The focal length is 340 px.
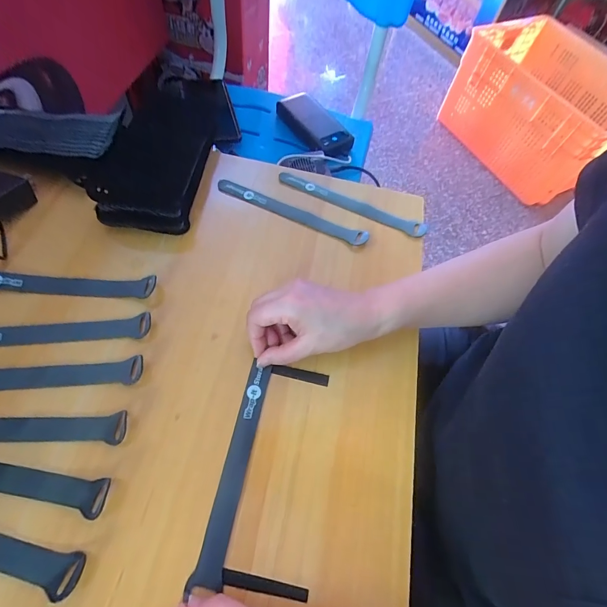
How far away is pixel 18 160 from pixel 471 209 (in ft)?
4.507

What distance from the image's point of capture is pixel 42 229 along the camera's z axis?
1.295ft

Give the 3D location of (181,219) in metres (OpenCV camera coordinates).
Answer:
(-0.141, -0.097, 0.391)

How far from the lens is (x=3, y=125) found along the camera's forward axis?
0.477 meters

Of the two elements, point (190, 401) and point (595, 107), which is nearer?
point (190, 401)

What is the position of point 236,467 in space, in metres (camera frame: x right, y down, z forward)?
(-0.056, 0.138, 0.285)

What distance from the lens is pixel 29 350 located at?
1.067 ft

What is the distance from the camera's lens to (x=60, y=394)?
30.6 centimetres

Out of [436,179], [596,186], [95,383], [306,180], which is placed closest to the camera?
[596,186]

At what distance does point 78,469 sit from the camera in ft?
0.907

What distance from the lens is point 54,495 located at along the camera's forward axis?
269 mm

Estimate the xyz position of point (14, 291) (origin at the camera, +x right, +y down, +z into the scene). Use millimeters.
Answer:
(-304, -13, 357)

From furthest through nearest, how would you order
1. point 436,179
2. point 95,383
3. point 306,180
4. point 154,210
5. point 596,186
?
point 436,179 > point 306,180 > point 154,210 > point 95,383 > point 596,186

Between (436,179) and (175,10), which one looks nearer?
(175,10)

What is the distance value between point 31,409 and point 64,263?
0.157m

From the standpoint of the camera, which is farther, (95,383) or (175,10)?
(175,10)

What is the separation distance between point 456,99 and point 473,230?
3.195 feet

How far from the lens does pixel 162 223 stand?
38.2 centimetres

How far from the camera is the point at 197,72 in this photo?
1191mm

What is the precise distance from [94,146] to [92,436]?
0.366 meters

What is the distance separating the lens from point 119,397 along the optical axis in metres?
0.305

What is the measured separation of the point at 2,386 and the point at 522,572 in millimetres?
411

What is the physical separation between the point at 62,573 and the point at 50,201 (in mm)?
388
